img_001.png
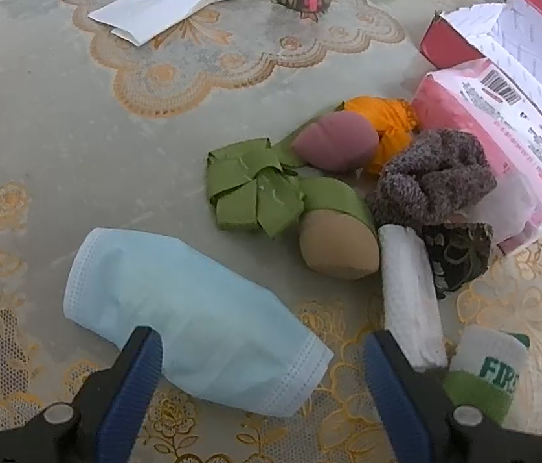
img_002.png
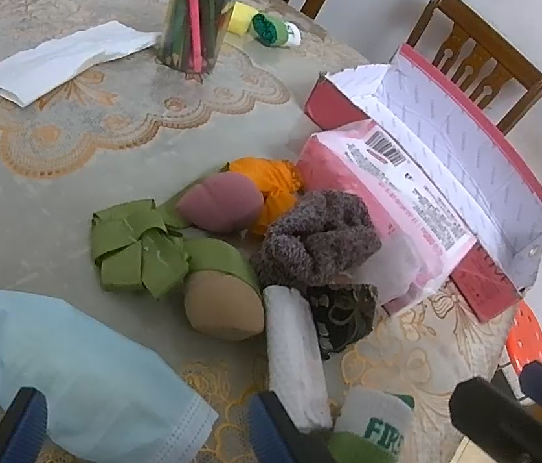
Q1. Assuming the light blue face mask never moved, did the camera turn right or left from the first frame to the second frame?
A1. right

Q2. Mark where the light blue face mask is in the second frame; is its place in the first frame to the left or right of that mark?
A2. right

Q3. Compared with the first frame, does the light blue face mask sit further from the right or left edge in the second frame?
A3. right

